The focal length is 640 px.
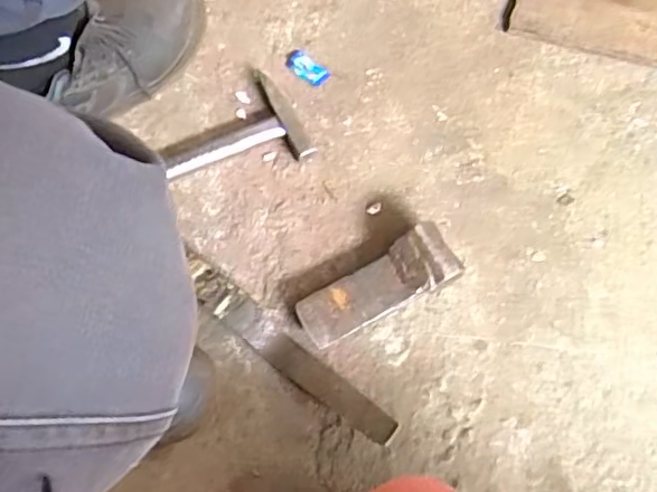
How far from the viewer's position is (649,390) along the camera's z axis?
59.3 cm

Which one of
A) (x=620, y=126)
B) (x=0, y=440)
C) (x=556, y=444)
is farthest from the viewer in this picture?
(x=620, y=126)

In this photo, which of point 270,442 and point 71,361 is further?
point 270,442

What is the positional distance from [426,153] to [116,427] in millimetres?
558

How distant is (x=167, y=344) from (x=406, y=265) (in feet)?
1.435

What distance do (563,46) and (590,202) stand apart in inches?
7.55

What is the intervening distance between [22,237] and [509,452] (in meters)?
0.520

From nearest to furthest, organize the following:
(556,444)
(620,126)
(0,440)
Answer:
(0,440) < (556,444) < (620,126)

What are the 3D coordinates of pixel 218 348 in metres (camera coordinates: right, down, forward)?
(-0.105, 0.098, 0.614)

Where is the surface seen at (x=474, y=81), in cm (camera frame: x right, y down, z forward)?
(16.2, -18.4, 71.5)

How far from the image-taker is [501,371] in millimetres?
600

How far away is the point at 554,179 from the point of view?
0.671m

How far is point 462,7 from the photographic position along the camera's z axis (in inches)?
29.70

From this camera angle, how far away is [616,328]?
61.2cm

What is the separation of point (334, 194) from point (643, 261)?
316 millimetres

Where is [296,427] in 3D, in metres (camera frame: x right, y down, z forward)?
(-0.030, 0.166, 0.585)

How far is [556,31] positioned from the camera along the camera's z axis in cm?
72.8

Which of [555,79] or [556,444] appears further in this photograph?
[555,79]

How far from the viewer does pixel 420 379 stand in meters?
0.599

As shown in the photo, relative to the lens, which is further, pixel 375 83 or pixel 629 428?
pixel 375 83

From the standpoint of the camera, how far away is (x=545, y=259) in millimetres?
640

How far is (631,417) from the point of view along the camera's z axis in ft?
1.912

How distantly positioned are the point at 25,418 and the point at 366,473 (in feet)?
1.519
